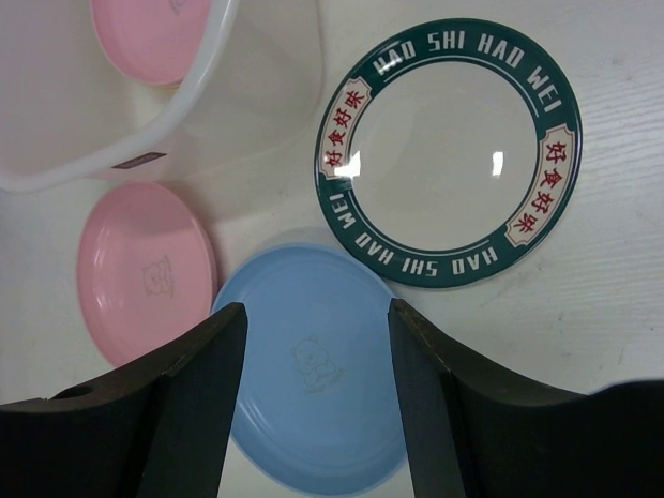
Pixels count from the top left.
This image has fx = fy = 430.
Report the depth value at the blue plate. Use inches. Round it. 14 in.
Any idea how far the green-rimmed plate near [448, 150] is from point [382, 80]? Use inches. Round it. 3 in.
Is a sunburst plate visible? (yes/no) No.
